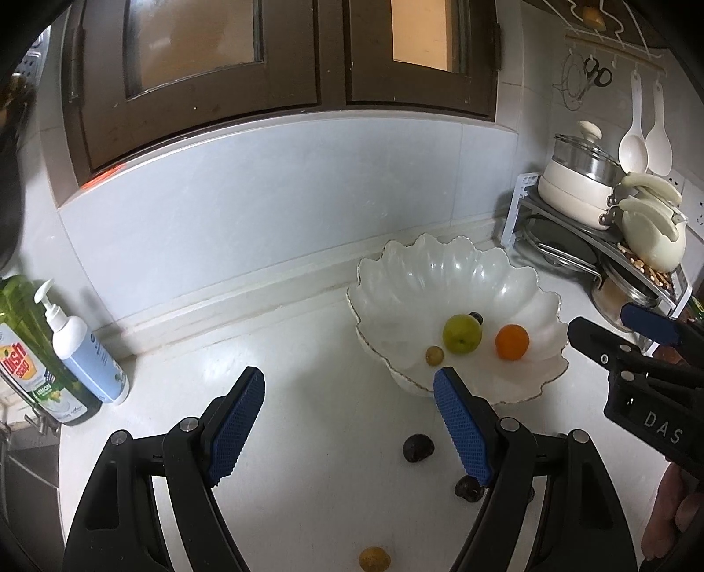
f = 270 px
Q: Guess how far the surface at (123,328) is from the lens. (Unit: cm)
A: Close to 29.3 cm.
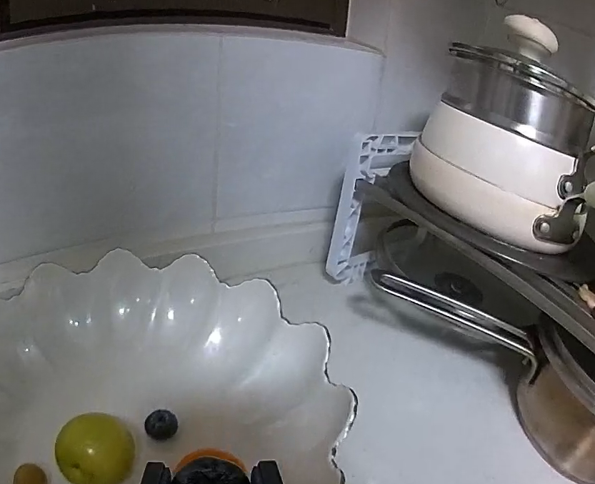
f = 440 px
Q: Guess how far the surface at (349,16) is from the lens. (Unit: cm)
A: Close to 47.7 cm.
